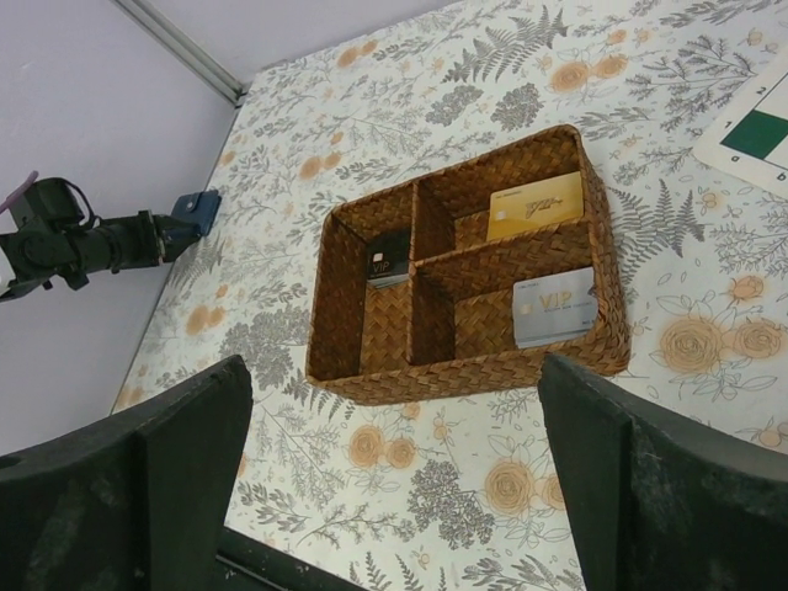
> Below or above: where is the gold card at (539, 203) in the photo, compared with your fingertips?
above
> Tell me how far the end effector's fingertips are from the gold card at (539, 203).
roughly 36.2 centimetres
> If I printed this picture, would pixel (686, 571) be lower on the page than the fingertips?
yes
